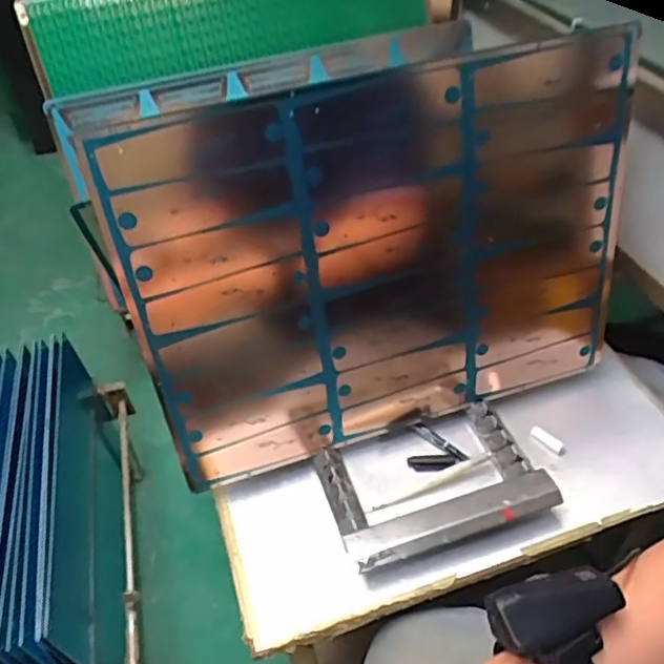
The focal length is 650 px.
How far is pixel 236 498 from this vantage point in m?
0.635

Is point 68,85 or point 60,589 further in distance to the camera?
point 60,589

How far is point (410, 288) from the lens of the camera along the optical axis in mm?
595

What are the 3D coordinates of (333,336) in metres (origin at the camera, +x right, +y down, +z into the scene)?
(0.001, 0.004, 0.582)

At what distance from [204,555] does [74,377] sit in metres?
0.373

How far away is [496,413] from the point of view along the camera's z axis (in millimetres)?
670

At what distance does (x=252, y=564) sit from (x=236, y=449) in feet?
0.342

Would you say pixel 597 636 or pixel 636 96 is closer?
pixel 597 636

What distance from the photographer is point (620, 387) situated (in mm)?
698

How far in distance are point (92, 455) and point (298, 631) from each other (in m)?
0.710

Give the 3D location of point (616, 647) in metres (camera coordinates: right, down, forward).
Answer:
(0.155, 0.172, 0.355)

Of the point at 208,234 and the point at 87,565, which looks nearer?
the point at 208,234

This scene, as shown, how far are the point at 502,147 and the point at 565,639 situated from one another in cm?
38.9

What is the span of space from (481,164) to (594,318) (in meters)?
0.219

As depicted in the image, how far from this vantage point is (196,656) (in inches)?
39.37

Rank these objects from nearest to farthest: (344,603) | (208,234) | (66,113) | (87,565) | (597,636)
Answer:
(597,636) → (208,234) → (344,603) → (66,113) → (87,565)

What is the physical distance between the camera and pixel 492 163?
1.885ft

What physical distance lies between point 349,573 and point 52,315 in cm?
123.3

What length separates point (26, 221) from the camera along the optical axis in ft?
5.817

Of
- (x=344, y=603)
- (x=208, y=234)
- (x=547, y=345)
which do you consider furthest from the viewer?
(x=547, y=345)

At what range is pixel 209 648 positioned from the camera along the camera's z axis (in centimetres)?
101.2

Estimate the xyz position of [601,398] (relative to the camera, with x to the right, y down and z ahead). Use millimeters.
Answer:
(287, 71, 694)

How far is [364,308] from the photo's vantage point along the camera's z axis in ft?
1.919
